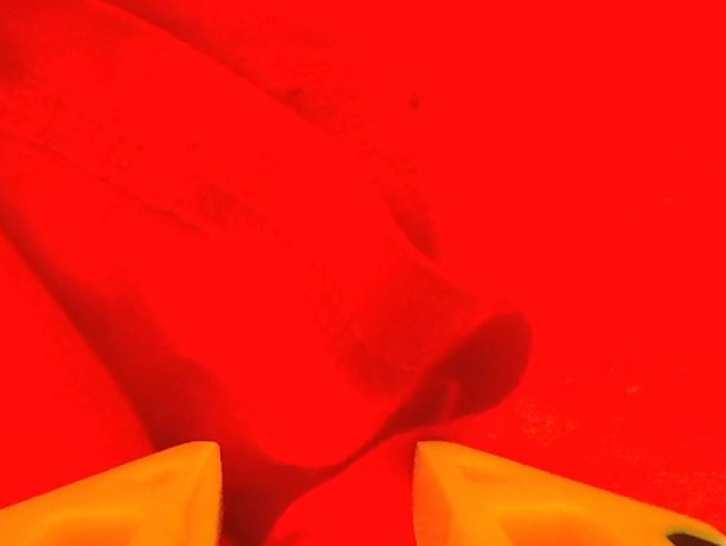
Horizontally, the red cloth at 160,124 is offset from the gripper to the left.
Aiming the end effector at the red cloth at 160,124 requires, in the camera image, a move up.
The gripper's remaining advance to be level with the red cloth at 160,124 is 2.2cm.
